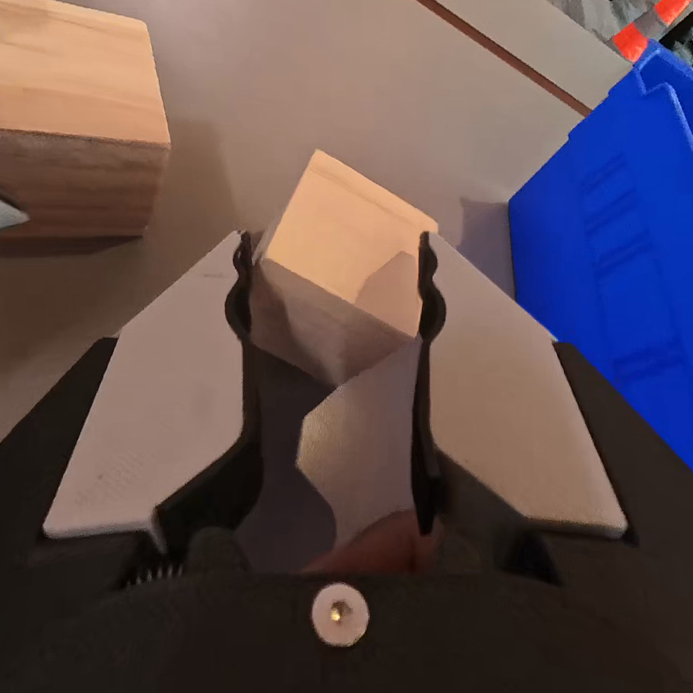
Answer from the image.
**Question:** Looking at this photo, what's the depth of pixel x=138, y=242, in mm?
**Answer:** 167

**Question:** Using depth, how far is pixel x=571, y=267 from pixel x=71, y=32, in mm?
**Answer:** 208

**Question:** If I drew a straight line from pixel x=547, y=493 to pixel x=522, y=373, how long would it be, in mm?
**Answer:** 23

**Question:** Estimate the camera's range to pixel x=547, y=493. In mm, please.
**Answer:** 70

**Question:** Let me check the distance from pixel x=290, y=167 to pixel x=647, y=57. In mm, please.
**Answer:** 166

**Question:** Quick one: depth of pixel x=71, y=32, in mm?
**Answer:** 124

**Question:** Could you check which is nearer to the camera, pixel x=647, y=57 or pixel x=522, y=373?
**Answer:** pixel x=522, y=373

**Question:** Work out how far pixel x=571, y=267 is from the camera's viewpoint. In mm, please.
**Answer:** 216

